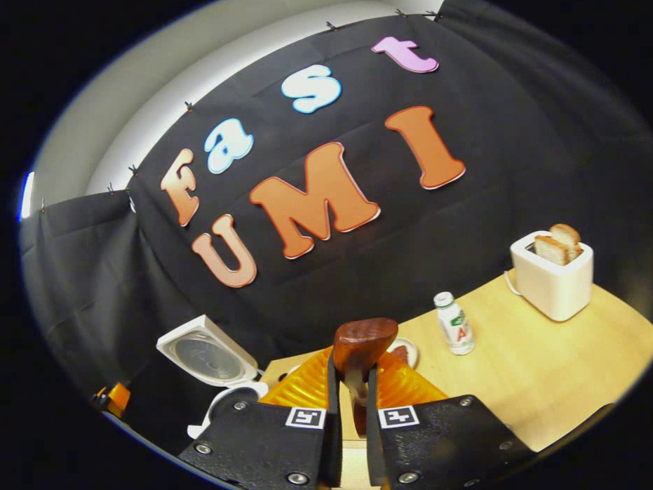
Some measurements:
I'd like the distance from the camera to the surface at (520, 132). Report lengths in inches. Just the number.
17.7
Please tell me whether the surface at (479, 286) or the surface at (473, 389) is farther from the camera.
surface at (479, 286)
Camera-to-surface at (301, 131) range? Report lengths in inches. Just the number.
25.8
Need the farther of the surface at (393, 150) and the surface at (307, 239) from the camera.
surface at (307, 239)
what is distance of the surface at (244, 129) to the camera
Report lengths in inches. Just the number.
27.6
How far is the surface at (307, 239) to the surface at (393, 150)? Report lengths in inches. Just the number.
17.0
